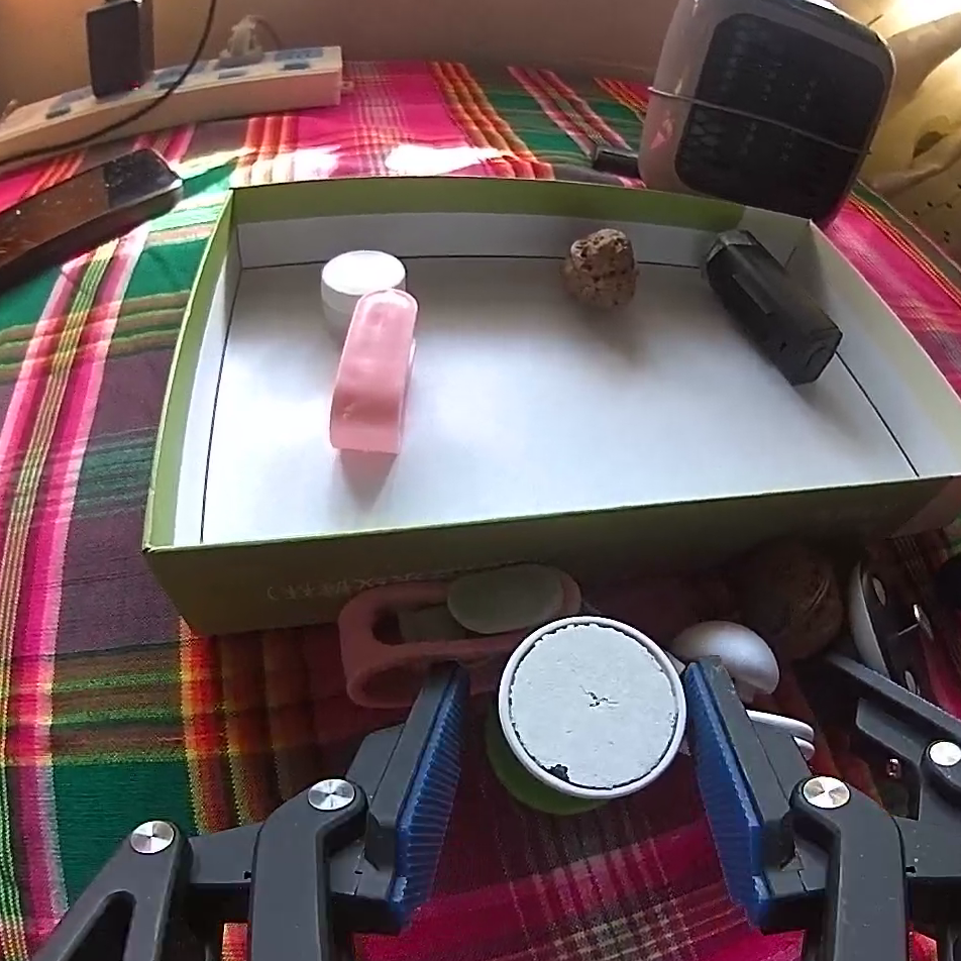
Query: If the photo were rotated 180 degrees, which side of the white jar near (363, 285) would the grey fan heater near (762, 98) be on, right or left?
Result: Left.
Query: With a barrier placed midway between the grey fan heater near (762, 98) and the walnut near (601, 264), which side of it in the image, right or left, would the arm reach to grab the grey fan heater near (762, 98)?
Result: Right.
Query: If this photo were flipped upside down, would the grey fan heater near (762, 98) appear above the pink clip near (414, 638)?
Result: No.
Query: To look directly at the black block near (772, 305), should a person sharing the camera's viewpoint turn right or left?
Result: Right.
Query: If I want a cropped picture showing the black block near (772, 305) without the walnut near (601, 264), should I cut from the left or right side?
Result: Left.
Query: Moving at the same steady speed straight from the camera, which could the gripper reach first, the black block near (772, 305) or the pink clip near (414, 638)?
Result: The pink clip.
